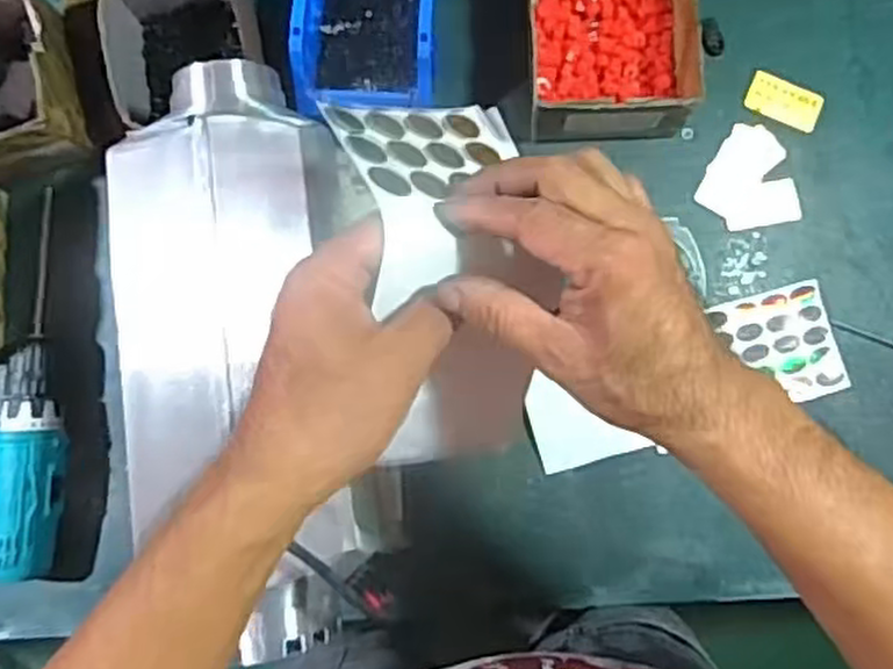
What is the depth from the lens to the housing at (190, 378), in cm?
59.6
